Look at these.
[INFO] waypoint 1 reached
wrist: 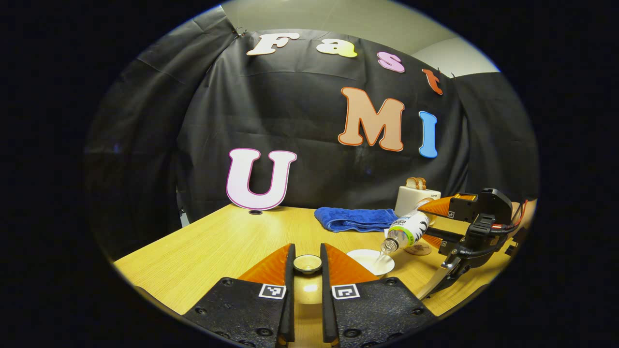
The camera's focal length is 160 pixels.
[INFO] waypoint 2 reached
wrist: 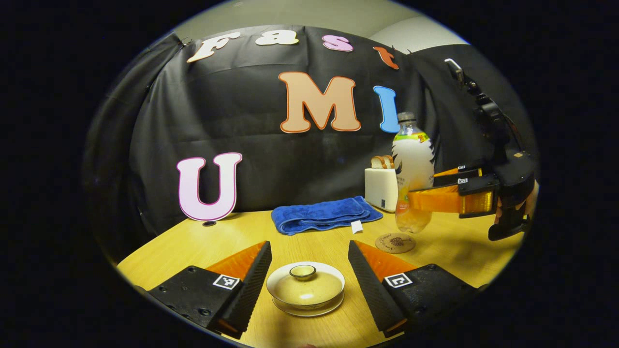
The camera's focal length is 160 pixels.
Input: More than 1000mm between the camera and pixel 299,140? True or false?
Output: false
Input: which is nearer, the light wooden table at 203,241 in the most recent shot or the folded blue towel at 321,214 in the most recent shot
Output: light wooden table
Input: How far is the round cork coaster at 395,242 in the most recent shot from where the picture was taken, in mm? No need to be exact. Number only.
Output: 247
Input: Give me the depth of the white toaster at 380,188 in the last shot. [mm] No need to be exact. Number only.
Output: 478
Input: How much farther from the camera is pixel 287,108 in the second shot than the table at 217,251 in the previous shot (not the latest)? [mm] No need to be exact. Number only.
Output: 292
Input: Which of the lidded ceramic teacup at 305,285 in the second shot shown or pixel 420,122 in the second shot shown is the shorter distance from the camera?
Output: lidded ceramic teacup at 305,285 in the second shot shown
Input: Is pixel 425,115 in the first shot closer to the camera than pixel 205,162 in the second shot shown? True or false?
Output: false
